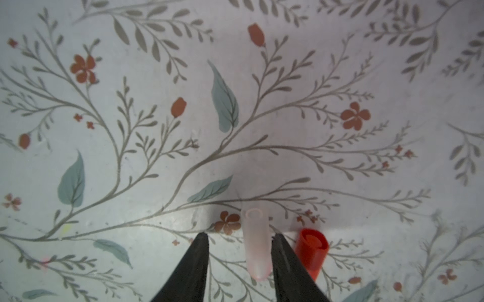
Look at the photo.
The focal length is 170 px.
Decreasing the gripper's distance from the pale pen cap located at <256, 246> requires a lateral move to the right.
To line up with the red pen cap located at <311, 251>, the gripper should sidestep right.
